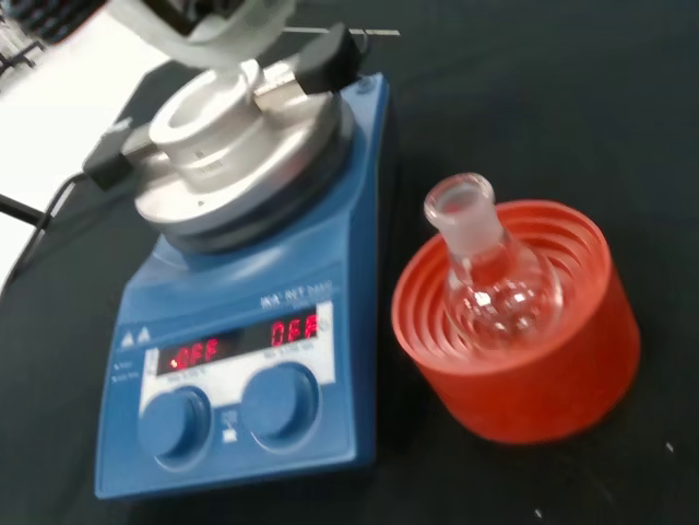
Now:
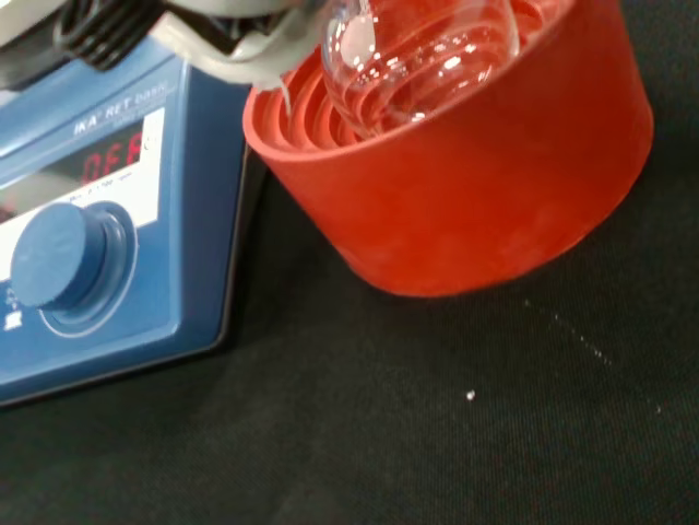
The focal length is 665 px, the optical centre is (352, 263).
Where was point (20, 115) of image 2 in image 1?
[214, 282]
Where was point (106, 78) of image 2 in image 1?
[281, 269]
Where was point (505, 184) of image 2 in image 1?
[559, 394]
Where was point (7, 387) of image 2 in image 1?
[226, 480]
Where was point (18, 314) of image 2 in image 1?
[232, 432]
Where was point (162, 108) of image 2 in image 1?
[329, 301]
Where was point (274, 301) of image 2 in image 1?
[401, 431]
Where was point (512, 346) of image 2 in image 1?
[561, 485]
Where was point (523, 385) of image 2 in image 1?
[568, 510]
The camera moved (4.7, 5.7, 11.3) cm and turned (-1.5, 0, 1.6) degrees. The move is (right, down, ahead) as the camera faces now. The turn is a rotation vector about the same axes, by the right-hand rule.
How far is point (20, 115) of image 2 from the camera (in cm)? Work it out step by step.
Same point in image 1: (214, 282)
Lens distortion: small
Without the rotation = (214, 282) rotated by (1.5, 0, -1.6) degrees = (214, 268)
Shift in x = 214 - 20 = 194 px
Pixels from centre = 214 - 352 = -138 px
Depth = (focal length * move right - pixels from centre * move ahead) / shift = (665 * 4.7 - (-138) * 11.3) / 194 = (3125.5 - (-1559.4)) / 194 = 4684.9 / 194 = 24.1 cm
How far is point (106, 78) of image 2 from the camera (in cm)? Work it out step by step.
Same point in image 1: (281, 269)
Lens distortion: small
Without the rotation = (281, 269) rotated by (1.5, 0, -1.6) degrees = (281, 254)
Shift in y = 254 - 78 = 176 px
Pixels from centre = 254 - 263 = -9 px
Depth = (focal length * move down - pixels from centre * move ahead) / shift = (665 * 5.7 - (-9) * 11.3) / 176 = (3790.5 - (-101.7)) / 176 = 3892.2 / 176 = 22.1 cm
